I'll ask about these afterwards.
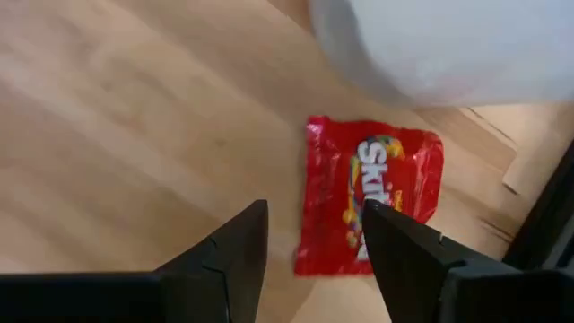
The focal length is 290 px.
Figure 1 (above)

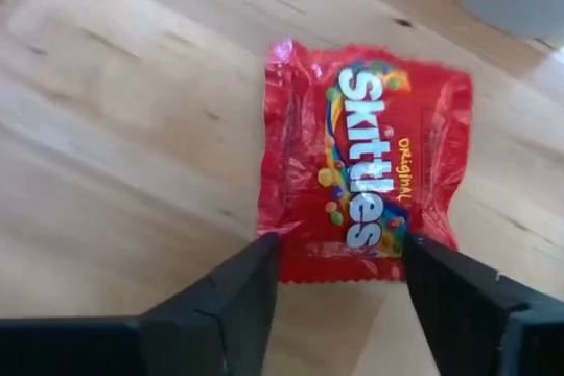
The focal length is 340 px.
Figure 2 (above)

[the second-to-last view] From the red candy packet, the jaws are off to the left as seen in the photo.
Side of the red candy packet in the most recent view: right.
